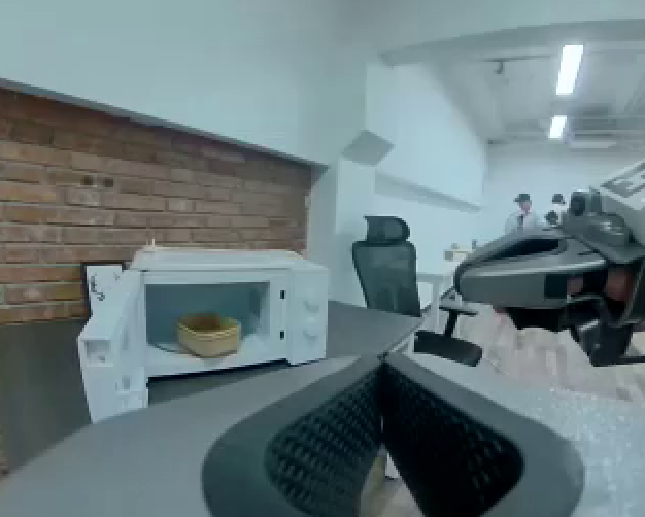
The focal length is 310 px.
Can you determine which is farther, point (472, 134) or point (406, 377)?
point (472, 134)

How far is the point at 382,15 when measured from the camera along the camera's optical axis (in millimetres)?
1463

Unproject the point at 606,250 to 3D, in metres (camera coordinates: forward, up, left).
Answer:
(0.162, -0.003, -0.193)

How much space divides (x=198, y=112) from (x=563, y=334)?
3.39 meters

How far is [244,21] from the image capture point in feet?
3.54

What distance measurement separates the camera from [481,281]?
0.20 m

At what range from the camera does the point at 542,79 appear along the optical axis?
9.132ft

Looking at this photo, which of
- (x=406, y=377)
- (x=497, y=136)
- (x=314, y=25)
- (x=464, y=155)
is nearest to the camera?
(x=406, y=377)

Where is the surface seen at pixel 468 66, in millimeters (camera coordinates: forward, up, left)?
(2878, 2200, -1647)

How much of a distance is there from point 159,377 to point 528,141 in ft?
19.23

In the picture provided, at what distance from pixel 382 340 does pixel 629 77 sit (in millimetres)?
4424

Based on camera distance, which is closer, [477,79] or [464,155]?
[477,79]

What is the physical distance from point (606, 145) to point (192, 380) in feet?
19.60

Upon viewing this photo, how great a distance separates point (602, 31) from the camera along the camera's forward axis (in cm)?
81.5

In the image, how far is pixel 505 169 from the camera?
4713mm

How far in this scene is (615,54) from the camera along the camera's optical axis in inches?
75.90

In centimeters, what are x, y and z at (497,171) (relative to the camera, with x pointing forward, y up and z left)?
(480.7, 148.0, -310.1)

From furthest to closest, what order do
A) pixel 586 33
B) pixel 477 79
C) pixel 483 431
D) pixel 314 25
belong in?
pixel 477 79, pixel 314 25, pixel 586 33, pixel 483 431

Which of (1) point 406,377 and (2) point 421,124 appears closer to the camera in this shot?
(1) point 406,377

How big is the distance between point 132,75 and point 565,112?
17.936ft

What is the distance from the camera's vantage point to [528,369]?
2028 mm

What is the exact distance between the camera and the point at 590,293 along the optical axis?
17.7 cm

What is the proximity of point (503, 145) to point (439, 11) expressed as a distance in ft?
14.30
